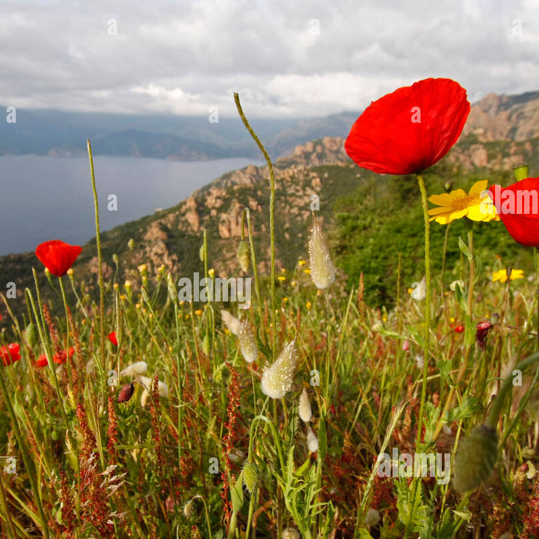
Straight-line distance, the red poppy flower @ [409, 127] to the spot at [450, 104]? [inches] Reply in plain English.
About 1.0 inches apart.

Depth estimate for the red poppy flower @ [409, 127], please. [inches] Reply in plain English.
9.6 inches or so.

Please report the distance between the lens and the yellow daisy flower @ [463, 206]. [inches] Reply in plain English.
12.2 inches or so.

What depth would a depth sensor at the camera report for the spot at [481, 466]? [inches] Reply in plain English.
Roughly 6.3 inches from the viewpoint.

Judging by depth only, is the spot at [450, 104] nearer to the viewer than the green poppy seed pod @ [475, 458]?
No

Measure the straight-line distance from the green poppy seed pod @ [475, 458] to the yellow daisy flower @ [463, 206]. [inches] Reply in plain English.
Best guess: 7.8 inches.

